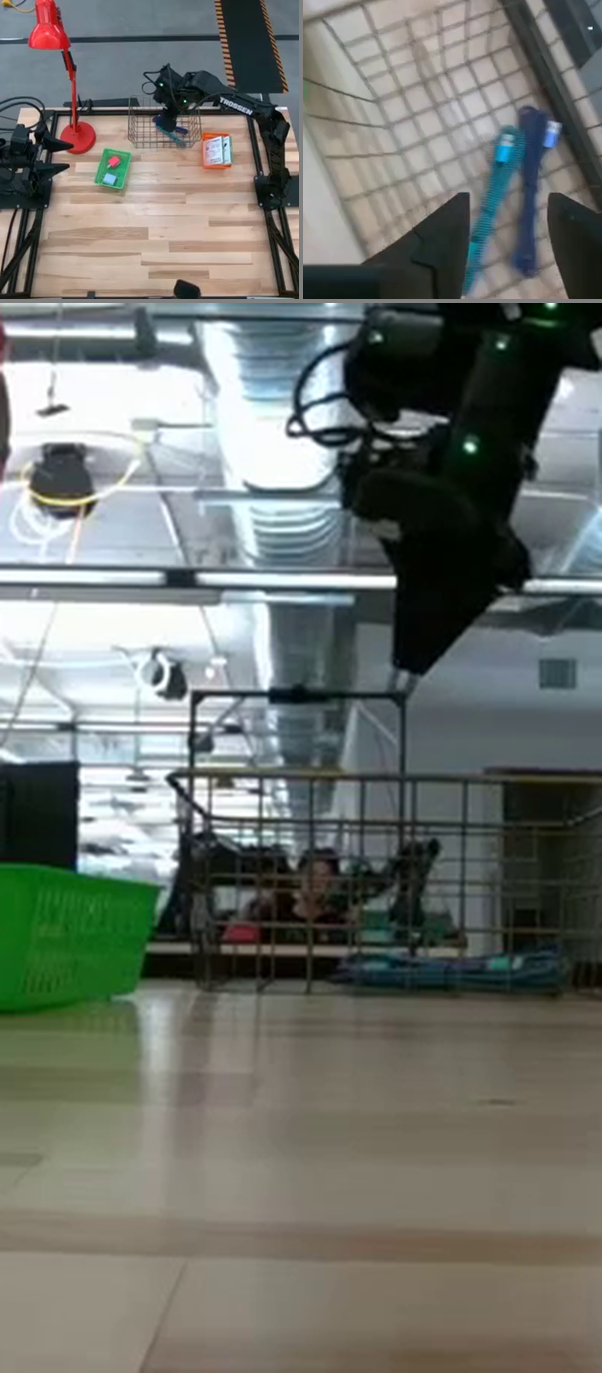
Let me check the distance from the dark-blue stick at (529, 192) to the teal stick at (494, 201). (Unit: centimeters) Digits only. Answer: 3.8
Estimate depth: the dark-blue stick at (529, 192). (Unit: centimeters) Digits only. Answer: 30.7
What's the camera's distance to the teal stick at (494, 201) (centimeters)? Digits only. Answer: 30.2
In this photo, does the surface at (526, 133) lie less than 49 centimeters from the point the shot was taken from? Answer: yes
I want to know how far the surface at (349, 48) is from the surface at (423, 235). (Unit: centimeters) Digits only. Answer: 29.5
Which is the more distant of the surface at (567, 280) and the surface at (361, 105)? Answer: surface at (361, 105)
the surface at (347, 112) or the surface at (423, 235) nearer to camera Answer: surface at (423, 235)
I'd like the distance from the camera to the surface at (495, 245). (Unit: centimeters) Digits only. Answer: 30.9
